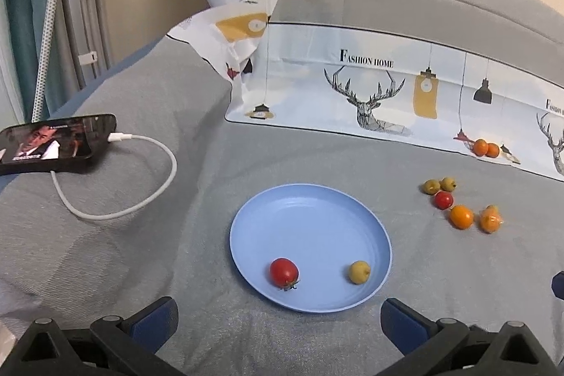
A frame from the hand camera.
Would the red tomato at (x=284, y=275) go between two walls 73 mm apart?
yes

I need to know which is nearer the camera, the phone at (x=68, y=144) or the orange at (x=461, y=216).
phone

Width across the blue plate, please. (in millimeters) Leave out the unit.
195

